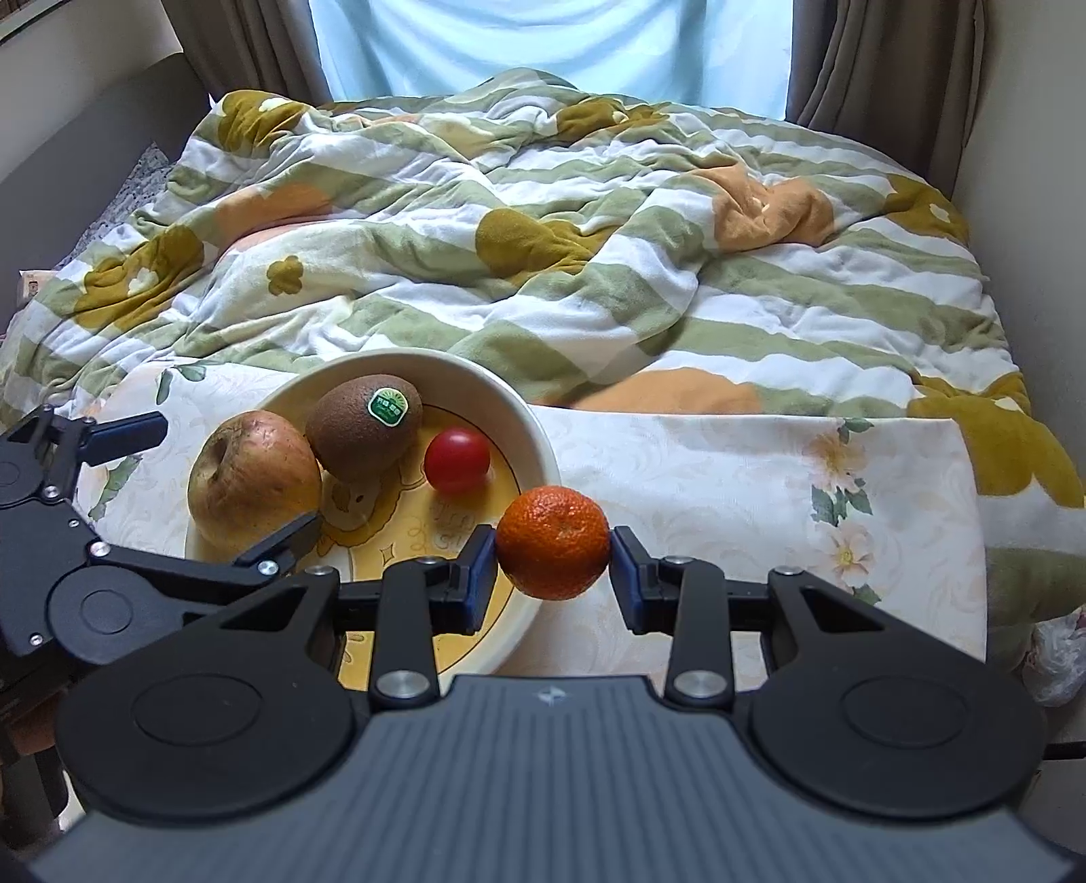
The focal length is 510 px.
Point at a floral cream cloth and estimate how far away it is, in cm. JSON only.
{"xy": [865, 504], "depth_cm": 22.4}
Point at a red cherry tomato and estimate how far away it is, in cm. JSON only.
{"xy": [458, 455], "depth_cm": 23.0}
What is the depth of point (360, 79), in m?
1.204
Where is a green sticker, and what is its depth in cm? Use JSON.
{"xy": [386, 406], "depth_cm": 23.5}
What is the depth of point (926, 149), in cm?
81.9
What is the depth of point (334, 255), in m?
0.639
